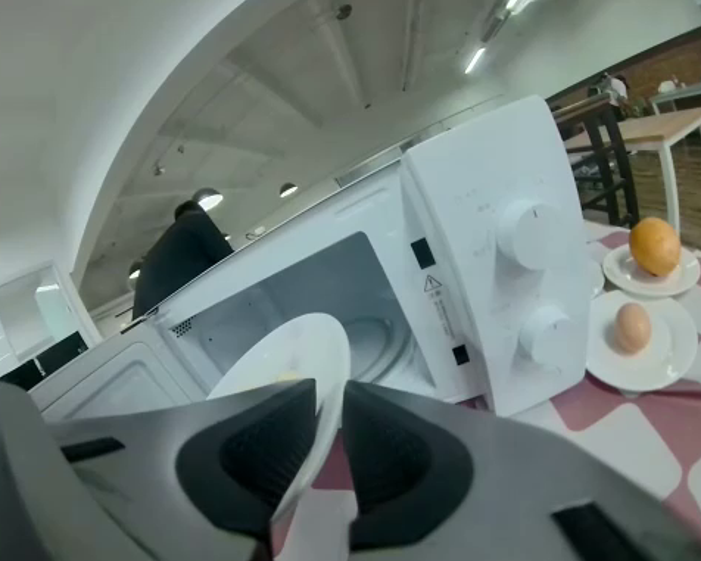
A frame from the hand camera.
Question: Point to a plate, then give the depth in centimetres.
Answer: (286, 357), 16.6 cm

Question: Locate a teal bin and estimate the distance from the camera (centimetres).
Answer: Can't see any teal bin

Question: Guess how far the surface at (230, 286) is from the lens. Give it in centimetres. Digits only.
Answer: 18.9

